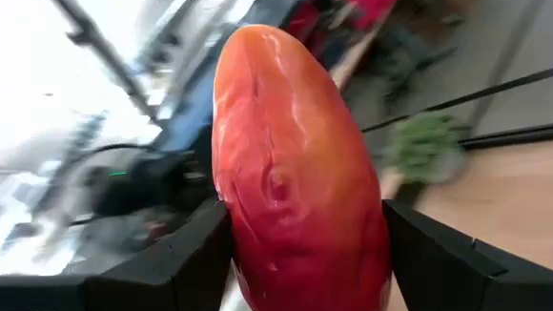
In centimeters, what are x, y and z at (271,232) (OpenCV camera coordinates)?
(-0.1, 2.1, 8.5)

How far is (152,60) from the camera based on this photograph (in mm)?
4078

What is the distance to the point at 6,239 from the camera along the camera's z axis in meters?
3.42

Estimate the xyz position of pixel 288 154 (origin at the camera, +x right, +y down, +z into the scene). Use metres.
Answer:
(0.003, 0.000, 0.087)

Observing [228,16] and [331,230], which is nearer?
[331,230]

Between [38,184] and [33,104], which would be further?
[38,184]

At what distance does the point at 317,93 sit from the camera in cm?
9.5

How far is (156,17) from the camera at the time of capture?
3.76m

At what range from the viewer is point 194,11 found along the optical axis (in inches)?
166.43

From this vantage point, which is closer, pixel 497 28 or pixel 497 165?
pixel 497 165

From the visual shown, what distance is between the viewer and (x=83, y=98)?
3481 mm

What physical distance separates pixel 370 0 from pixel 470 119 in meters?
1.36

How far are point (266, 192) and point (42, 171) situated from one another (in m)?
4.34

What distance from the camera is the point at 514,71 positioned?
1935mm

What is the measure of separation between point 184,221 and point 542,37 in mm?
2454

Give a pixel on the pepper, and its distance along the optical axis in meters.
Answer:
(298,177), 0.086 meters

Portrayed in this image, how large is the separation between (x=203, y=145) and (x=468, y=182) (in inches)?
168.60

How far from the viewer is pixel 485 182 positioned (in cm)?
54.5
